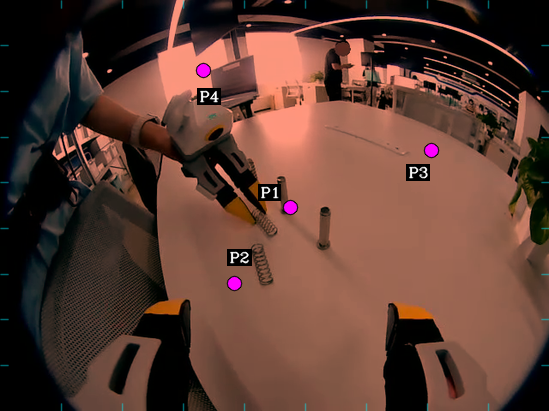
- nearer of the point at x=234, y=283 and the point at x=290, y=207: The point at x=234, y=283.
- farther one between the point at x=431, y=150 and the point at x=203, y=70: The point at x=203, y=70.
